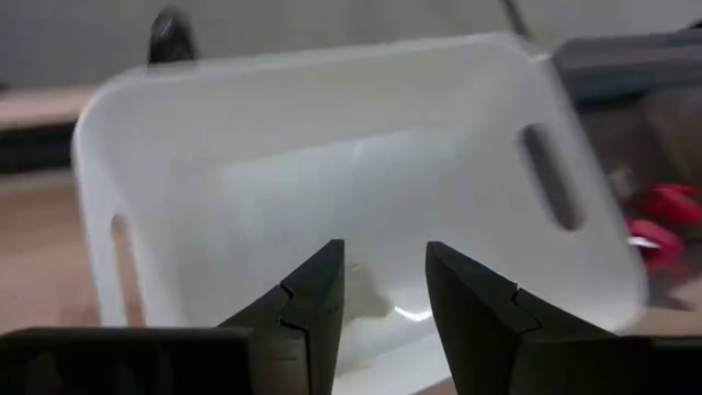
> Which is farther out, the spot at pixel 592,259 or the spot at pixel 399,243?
Farther: the spot at pixel 399,243
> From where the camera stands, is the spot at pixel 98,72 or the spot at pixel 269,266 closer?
The closer one is the spot at pixel 269,266.
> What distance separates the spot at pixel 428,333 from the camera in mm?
Depth: 198 millimeters.
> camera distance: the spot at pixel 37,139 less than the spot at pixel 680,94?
yep
